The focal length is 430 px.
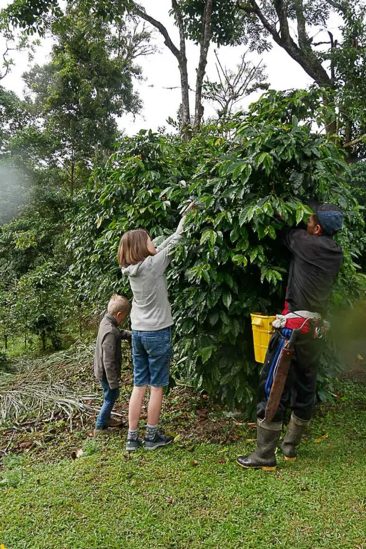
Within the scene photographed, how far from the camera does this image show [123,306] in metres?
3.90

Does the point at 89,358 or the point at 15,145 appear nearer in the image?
the point at 89,358

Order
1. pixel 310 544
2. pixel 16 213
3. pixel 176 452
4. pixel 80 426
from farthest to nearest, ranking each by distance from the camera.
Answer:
pixel 16 213, pixel 80 426, pixel 176 452, pixel 310 544

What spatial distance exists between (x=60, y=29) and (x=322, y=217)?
7.00 m

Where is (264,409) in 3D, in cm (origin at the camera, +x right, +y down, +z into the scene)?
(57, 94, 300)

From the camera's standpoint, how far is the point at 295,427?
3.17 m

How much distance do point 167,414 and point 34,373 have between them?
95.3 inches

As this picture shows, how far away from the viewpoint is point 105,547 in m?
2.31

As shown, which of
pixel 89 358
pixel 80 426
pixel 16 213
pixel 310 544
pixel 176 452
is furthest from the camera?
pixel 16 213

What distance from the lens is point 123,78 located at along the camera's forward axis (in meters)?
17.3

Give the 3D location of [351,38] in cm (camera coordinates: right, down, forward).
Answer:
(459, -642, 1180)

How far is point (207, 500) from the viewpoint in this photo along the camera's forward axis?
2.72 metres

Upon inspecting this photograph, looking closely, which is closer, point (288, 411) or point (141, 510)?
point (141, 510)

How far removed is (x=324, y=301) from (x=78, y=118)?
16251 mm

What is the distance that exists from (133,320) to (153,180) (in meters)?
1.50

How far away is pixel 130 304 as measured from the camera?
4.33 metres

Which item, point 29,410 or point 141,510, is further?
point 29,410

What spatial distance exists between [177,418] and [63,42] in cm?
1658

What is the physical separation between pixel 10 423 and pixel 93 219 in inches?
98.9

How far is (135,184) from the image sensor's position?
4.51 meters

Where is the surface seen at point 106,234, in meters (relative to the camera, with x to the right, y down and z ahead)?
(-0.79, -0.42, 4.50)

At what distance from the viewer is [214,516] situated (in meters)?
2.54

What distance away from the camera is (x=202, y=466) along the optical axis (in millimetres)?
3148
